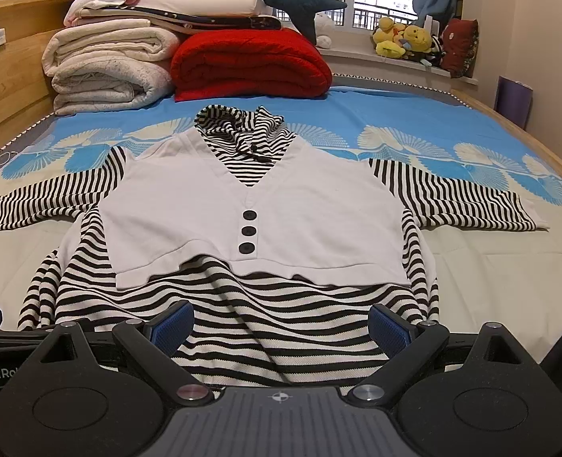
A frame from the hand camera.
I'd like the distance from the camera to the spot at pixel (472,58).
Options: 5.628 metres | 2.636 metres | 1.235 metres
1.235 metres
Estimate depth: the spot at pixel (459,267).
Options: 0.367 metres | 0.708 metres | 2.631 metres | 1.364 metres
0.367 metres
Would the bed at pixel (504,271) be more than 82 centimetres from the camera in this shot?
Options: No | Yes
No
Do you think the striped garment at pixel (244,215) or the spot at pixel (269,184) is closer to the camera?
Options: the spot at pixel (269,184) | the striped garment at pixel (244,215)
the striped garment at pixel (244,215)
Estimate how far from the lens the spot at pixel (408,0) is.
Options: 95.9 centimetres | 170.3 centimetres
170.3 centimetres
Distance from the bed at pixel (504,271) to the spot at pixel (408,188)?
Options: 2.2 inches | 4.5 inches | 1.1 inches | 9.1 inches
9.1 inches
